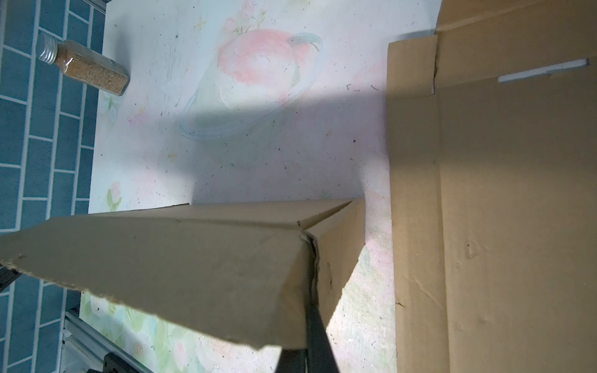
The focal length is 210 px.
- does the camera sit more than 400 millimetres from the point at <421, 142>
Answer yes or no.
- No
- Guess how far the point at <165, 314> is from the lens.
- 9.6 centimetres.
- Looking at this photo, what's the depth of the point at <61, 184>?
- I'd say 50.4 centimetres.
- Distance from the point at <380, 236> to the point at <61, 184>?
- 72.1 centimetres or so.
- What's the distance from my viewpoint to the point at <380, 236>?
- Roughly 23.5 centimetres from the viewpoint.
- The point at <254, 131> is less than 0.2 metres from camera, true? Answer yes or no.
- No
